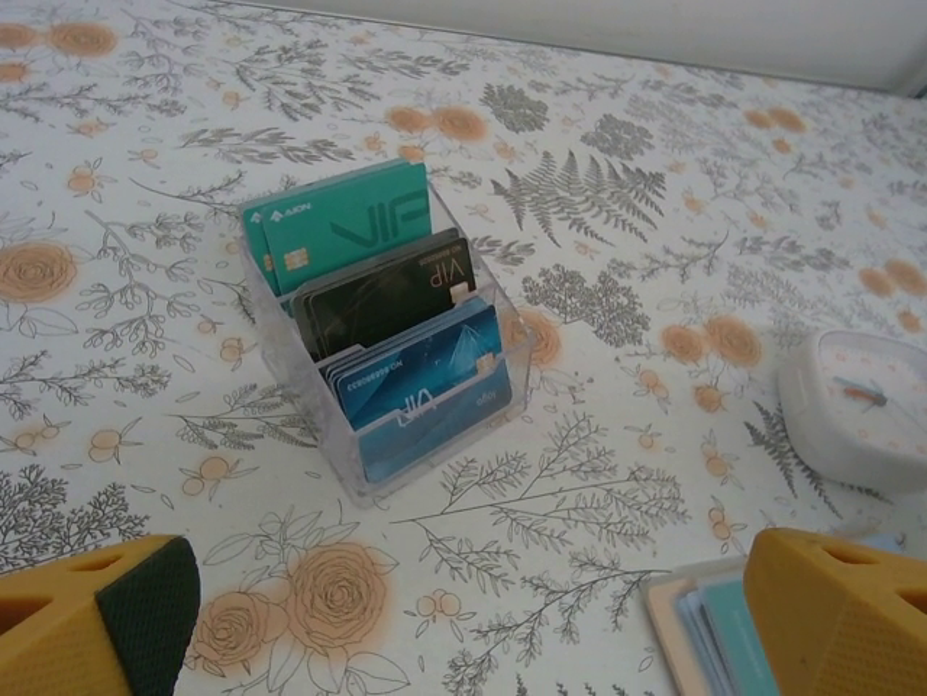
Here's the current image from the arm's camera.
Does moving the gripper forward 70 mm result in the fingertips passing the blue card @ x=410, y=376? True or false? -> false
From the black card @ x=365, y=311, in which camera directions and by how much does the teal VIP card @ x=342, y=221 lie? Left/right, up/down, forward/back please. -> left by 12 mm / up by 42 mm / forward by 8 mm
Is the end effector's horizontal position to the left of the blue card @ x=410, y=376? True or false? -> false
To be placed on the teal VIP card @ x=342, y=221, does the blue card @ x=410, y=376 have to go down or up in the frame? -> up
